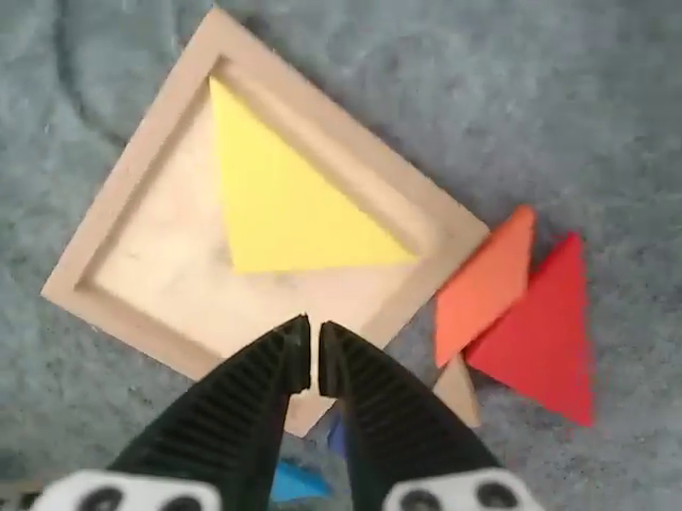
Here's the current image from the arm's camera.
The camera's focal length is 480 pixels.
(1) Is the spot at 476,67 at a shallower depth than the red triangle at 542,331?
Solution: Yes.
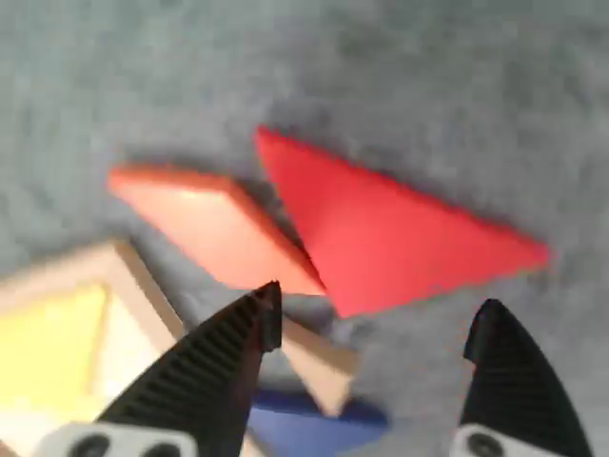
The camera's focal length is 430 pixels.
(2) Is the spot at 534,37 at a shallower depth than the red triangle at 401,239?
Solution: Yes.
